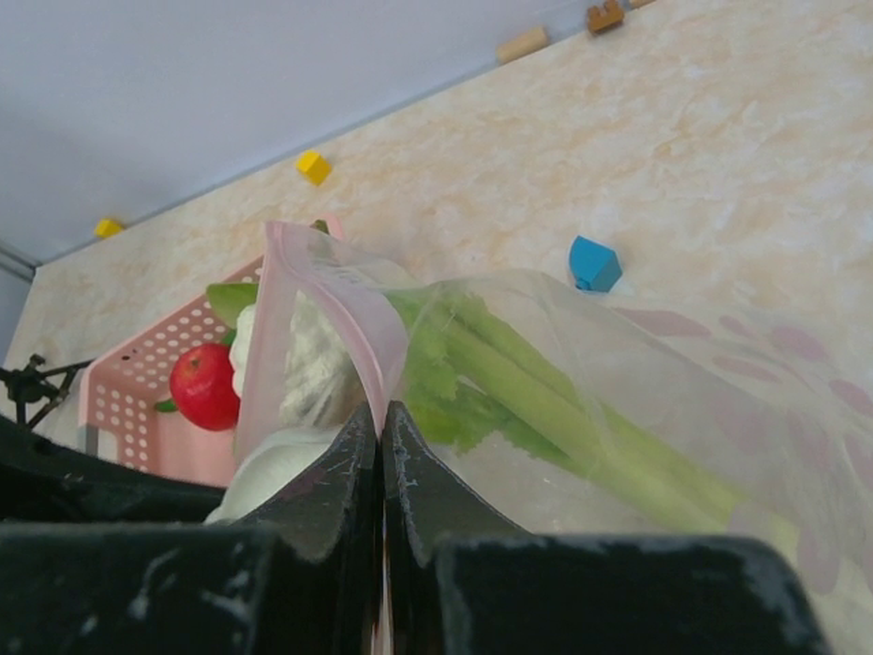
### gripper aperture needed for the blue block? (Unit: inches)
1.6

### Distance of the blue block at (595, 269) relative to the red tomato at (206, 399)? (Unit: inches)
12.9

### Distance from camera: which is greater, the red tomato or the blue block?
red tomato

